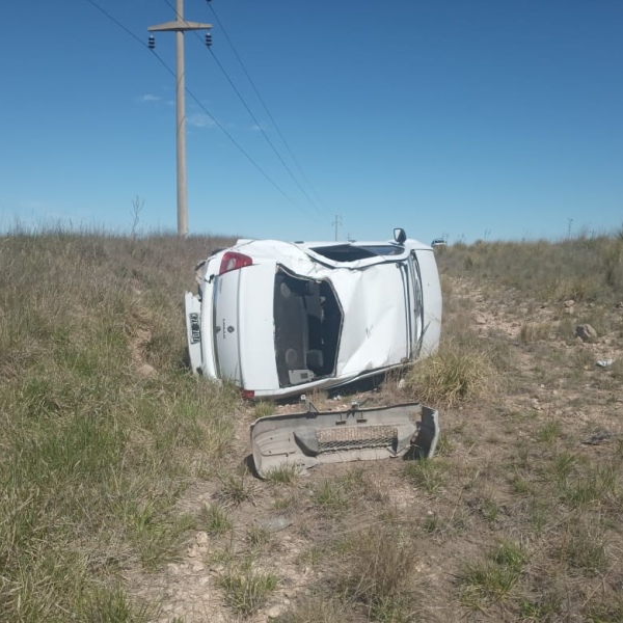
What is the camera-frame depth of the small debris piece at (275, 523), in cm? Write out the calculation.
Edges: (259, 526), (292, 522)
Actual size across the view ≈ 21.0 cm
Apparent size = √((292 - 259)² + (526 - 522)²) = 33 px
Focal length ≈ 540 px
Distance = focal length × actual size / apparent size = 540 × 21.0 / 33 = 343.6 cm
